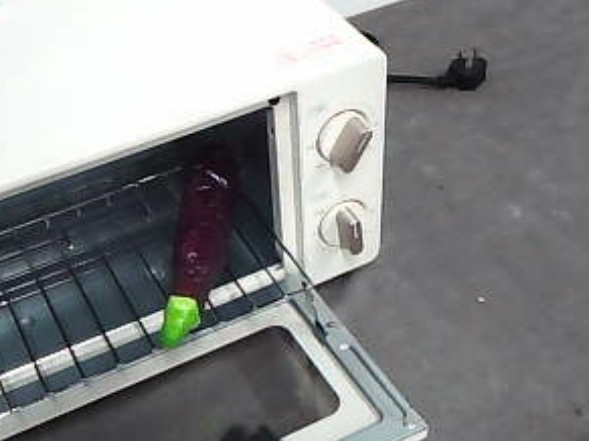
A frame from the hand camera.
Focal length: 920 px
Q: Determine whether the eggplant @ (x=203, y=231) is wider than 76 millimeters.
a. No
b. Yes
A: a
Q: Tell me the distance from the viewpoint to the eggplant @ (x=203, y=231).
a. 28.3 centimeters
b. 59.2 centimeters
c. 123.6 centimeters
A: b
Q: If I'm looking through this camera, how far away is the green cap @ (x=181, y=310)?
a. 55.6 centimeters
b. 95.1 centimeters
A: a
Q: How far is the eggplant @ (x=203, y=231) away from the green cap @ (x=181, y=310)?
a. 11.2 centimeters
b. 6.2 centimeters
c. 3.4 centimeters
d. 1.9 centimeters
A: b
